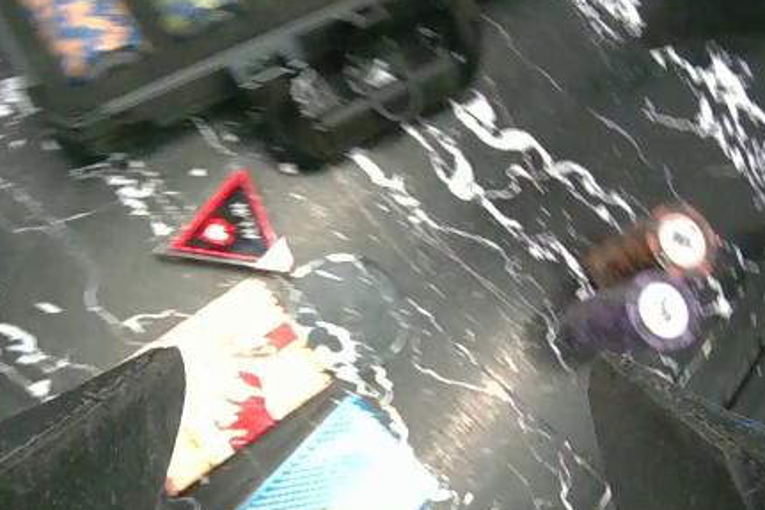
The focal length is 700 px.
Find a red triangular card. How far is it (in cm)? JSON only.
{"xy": [228, 231], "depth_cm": 36.5}
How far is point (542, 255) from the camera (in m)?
0.414
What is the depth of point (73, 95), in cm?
31.7
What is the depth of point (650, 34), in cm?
30.5
